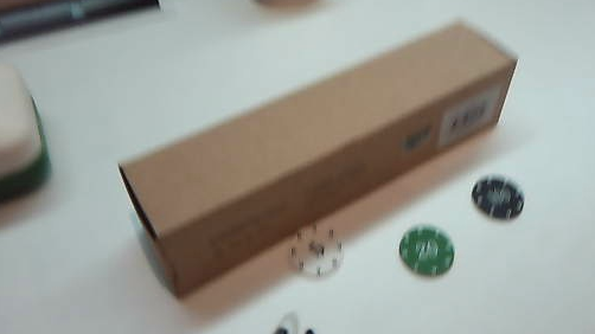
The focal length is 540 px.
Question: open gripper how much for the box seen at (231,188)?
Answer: Something like 8.8 cm.

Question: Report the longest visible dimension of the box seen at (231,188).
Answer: 28.8 cm.

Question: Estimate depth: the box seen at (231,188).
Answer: Somewhere near 32.8 cm.

